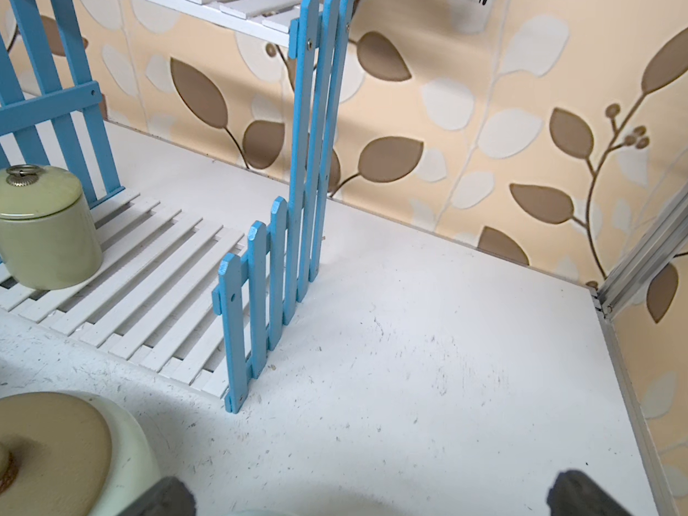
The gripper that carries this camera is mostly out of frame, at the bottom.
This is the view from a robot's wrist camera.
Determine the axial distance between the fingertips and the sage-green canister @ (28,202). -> 25.6 centimetres
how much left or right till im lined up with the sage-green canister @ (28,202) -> Left: 29.9 centimetres
